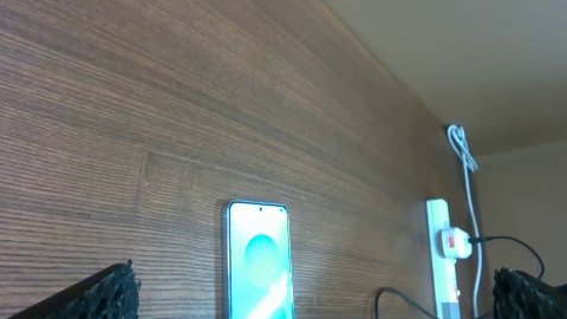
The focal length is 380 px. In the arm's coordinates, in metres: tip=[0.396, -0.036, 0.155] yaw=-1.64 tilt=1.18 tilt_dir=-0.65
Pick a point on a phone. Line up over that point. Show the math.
Phone: at (258, 290)
Going straight down, the gripper lands at: (42, 302)
Error right in the picture ≈ 0.144 m
Error up in the picture ≈ 0.016 m
Picture right, in the arm's axes = (cos(yaw), sin(yaw)) = (cos(-1.64), sin(-1.64)) = (-0.069, -0.998)
Picture up, in the arm's axes = (-sin(yaw), cos(yaw)) = (0.998, -0.069)
Move = error right × picture right + error up × picture up = 0.144 × (-0.069, -0.998) + 0.016 × (0.998, -0.069) = (0.006, -0.145) m
New position = tip + move = (0.396, -0.036) + (0.006, -0.145) = (0.402, -0.181) m
Distance to move = √(0.006² + (-0.145)²) = 0.145 m
Lined up to begin with (within 0.02 m)? 0.145 ≥ 0.02, so no
